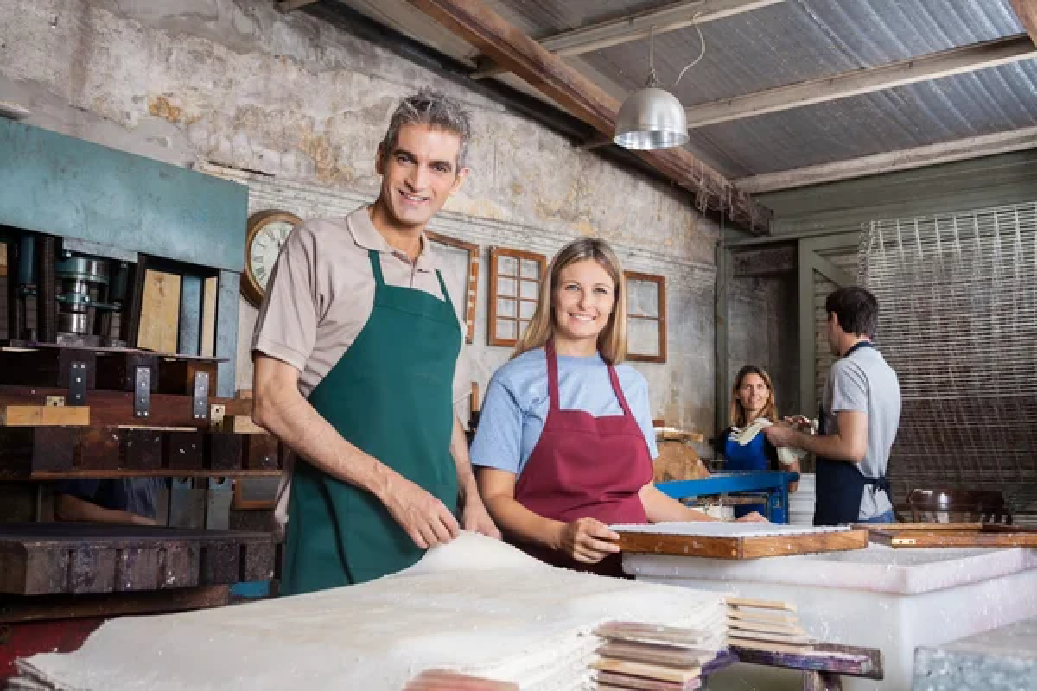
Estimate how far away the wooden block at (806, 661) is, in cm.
106.5
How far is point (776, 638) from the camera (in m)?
1.101
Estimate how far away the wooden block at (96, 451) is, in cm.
251.8
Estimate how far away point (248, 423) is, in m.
3.539
